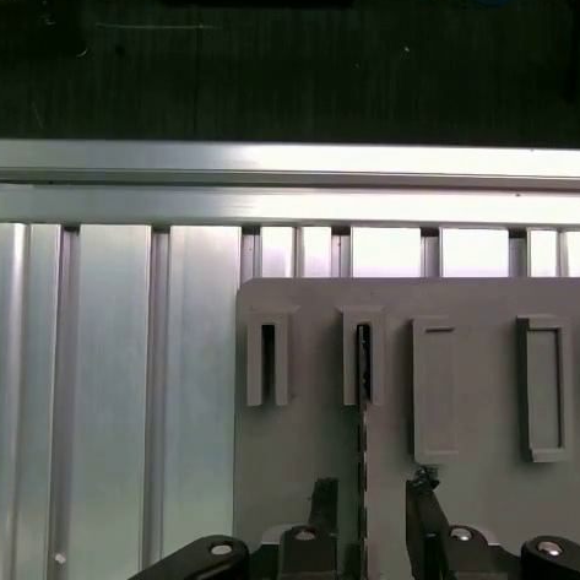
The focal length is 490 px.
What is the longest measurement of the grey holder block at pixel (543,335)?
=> around 0.058 m
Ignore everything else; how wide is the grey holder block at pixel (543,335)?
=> 0.020 m, roughly.
